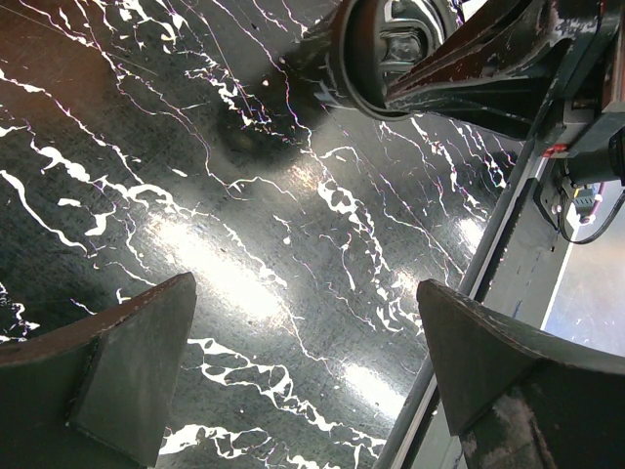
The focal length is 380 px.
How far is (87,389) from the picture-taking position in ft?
0.250

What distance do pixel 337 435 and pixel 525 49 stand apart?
0.307 m

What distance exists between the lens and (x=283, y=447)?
29.6cm

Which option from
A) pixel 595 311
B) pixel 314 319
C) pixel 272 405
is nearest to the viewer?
pixel 272 405

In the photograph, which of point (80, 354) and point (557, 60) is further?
point (557, 60)

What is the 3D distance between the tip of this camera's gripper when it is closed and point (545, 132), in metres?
0.128

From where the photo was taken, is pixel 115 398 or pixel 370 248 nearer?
pixel 115 398

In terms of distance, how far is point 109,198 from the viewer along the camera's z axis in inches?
9.42

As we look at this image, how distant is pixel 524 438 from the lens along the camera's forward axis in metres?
0.077

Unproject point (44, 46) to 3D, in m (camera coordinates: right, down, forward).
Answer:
(-0.160, -0.114, 0.224)

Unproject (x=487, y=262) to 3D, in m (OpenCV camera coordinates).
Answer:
(0.208, 0.029, 0.453)

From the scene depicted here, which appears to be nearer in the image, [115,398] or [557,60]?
[115,398]

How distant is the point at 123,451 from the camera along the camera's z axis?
0.092 meters

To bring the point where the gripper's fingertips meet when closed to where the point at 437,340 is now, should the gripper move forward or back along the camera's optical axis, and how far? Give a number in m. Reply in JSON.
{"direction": "back", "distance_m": 0.021}

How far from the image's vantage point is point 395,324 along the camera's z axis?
0.364 m

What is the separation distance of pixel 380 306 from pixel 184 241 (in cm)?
18.8

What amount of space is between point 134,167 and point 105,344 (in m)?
0.193

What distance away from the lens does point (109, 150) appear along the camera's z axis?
0.789 feet

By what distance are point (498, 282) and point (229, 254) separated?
334mm

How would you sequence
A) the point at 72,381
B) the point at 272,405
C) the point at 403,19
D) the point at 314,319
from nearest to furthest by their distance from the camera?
1. the point at 72,381
2. the point at 403,19
3. the point at 272,405
4. the point at 314,319

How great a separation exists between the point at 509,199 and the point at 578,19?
16.18 inches

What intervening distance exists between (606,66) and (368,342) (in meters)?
0.275

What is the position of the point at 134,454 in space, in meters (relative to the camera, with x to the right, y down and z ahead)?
(-0.046, 0.056, 0.097)

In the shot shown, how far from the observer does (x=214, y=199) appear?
0.276 metres

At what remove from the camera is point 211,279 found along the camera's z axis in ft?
0.892

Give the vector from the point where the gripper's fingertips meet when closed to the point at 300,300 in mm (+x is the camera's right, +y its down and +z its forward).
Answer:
(-9, 31, 161)

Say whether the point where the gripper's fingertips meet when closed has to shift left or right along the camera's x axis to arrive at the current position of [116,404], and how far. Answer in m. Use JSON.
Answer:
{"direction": "left", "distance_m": 0.044}
